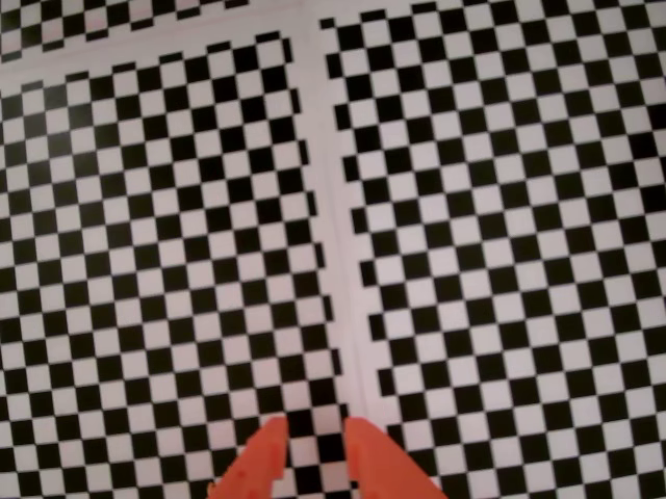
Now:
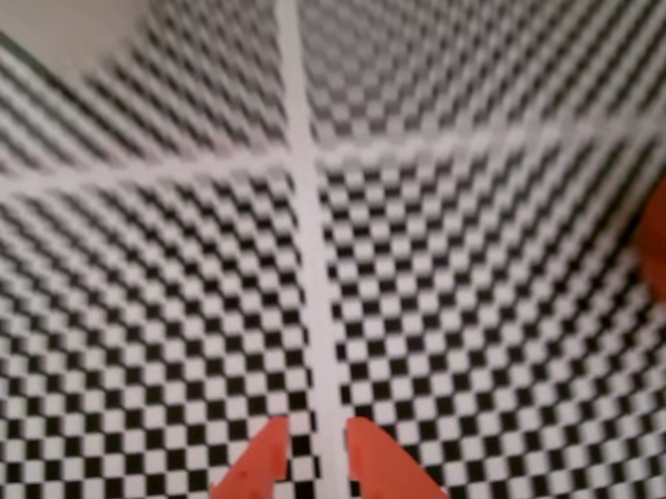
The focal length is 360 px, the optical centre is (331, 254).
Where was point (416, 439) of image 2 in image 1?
[469, 380]
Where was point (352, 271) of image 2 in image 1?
[378, 170]
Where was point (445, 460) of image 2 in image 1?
[507, 404]
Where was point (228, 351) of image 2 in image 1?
[221, 283]
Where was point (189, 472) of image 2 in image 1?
[188, 428]
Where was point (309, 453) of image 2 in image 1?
[333, 401]
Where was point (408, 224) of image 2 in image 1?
[456, 96]
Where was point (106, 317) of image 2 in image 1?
[64, 247]
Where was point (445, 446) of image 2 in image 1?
[507, 388]
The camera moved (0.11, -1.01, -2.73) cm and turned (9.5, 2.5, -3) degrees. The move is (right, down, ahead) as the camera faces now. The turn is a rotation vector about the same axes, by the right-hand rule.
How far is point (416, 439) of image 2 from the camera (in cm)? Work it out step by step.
Same point in image 1: (469, 380)
Lens distortion: small
Without the rotation = (469, 380) rotated by (-9.5, -2.5, 3) degrees = (452, 456)
Shift in x = 452 - 416 = 36 px
Pixels from centre = 452 - 331 = 121 px
Depth = (focal length * move right - pixels from centre * move ahead) / shift = (360 * 0.11 - 121 * (-2.73)) / 36 = (39.6 - (-330.33)) / 36 = 369.93 / 36 = 10.3 cm
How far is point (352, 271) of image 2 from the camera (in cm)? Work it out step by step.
Same point in image 1: (378, 170)
Lens distortion: small
Without the rotation = (378, 170) rotated by (-9.5, -2.5, 3) degrees = (364, 233)
Shift in y = 233 - 271 = -38 px
Pixels from centre = 233 - 254 = -21 px
Depth = (focal length * move down - pixels from centre * move ahead) / shift = (360 * (-1.01) - (-21) * (-2.73)) / (-38) = (-363.6 - 57.33) / (-38) = -420.93 / (-38) = 11.1 cm
